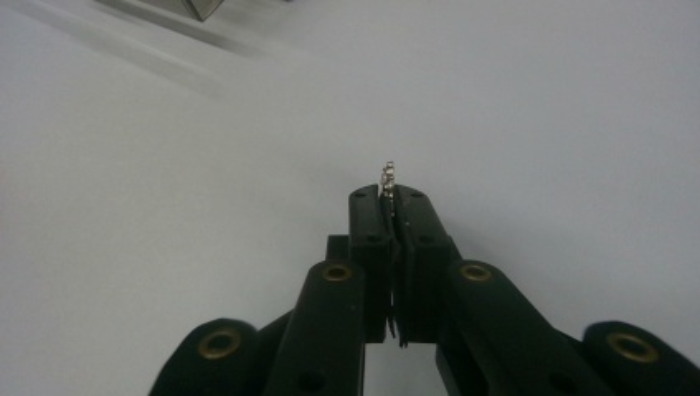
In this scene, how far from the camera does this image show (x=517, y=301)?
64 millimetres

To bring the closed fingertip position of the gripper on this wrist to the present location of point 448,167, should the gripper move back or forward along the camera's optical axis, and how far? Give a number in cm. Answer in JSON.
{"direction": "forward", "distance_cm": 7.0}

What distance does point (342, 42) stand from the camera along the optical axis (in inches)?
9.37

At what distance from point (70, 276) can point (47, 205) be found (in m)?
0.05

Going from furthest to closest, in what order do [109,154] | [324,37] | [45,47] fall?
[45,47]
[324,37]
[109,154]

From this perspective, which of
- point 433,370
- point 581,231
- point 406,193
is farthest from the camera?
point 581,231

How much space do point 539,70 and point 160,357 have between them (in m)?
0.24

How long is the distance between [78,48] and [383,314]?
309 millimetres

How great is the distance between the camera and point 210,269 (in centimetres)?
16.9

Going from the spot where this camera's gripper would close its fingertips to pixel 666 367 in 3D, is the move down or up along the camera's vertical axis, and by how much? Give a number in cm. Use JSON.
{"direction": "down", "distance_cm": 1.8}

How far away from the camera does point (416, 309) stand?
0.08 metres

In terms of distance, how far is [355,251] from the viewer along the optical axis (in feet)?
0.26

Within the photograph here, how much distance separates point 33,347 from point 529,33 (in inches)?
12.30

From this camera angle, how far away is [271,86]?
22.4 cm

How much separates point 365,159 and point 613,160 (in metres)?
0.12

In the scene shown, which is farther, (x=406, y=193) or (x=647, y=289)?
(x=647, y=289)

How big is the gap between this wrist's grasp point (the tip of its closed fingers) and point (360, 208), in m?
0.02

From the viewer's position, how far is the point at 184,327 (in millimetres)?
157

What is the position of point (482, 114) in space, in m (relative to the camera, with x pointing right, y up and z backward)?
(0.073, 0.046, -0.197)

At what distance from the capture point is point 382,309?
0.08 meters

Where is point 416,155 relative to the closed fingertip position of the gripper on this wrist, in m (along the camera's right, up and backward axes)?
(0.027, 0.028, -0.076)

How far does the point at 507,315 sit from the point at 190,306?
5.67 inches

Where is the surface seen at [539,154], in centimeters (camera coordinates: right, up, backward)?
(9.6, 2.2, -18.1)

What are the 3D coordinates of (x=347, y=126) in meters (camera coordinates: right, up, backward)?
(-0.001, 0.040, -0.203)

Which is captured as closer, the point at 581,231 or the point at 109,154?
the point at 581,231

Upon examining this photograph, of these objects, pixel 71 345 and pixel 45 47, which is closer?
pixel 71 345

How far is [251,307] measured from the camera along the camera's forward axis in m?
0.16
